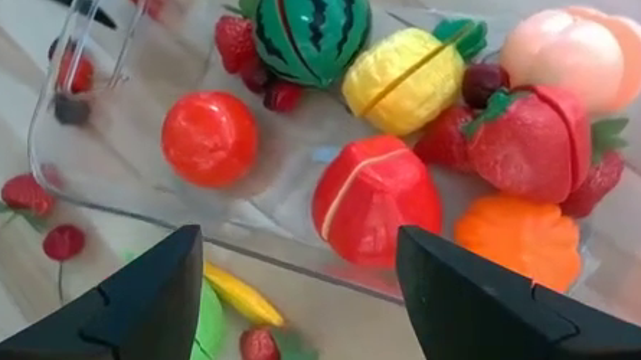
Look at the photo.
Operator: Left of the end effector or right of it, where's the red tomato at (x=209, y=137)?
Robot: left
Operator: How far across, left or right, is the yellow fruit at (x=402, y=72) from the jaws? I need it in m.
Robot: 0.053 right
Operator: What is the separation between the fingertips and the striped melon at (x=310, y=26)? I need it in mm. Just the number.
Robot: 156
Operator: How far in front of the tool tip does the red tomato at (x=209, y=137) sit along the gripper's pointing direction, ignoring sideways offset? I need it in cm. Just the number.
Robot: 14.3
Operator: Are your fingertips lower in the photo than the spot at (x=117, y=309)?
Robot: no
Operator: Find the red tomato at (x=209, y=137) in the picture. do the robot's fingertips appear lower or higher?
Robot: lower
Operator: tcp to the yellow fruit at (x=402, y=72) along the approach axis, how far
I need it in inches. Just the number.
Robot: 5.1
